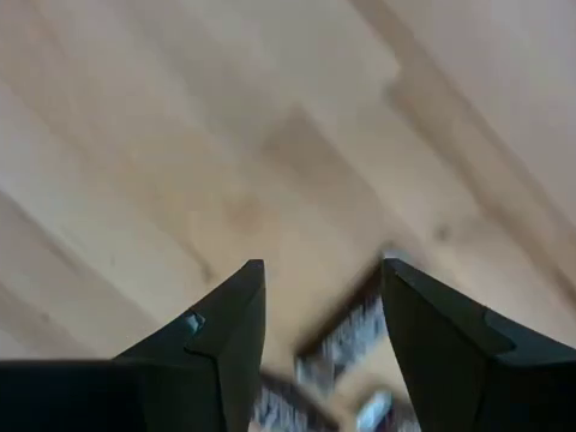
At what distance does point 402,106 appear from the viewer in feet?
0.557

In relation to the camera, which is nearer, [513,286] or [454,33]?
[454,33]

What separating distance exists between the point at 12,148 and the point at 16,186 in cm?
1.9

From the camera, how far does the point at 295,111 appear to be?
0.173 metres

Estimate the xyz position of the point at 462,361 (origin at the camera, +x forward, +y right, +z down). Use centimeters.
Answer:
(6.9, 3.1, 2.6)

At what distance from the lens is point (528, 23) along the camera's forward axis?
0.511 ft

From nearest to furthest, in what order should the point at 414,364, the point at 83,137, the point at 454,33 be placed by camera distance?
the point at 414,364
the point at 454,33
the point at 83,137

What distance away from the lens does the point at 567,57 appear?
0.522 feet

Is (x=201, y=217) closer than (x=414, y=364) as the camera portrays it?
No

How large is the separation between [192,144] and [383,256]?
107 mm

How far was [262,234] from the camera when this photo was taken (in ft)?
0.637

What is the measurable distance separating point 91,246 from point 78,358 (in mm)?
74

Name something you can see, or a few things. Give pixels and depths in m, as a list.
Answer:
- dark bar (341, 348): 0.201 m

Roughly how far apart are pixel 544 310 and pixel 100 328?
239mm

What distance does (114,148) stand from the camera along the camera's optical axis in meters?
0.183

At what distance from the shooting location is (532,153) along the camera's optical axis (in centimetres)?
17.3

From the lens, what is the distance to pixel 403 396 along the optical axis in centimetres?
22.4

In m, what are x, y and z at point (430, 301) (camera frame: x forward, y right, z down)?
(0.081, 0.030, 0.018)
